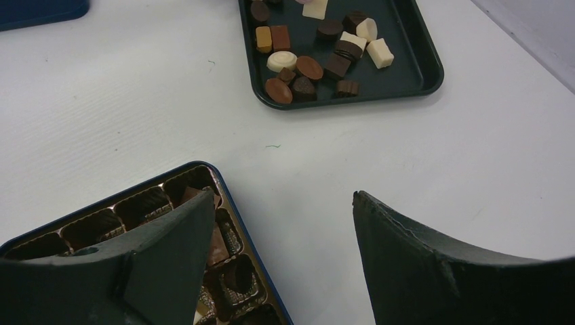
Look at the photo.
Q: If the gripper is at the image centre, which way, right or left, must it move in the image to get away from the white cube located at x=378, y=50?
A: left
Q: If air were blown at the white cube located at x=378, y=50 from the outside inward toward the photo's middle, which way would the white cube located at x=378, y=50 be pushed, left or right?
A: left
Q: Which side edge, right or left, would the tray located at x=412, y=78 leave the frame through if it took the longest horizontal path out?
A: left
Q: To get the tray located at x=412, y=78 more centred, should the arm rotate the camera a bit left?
A: no
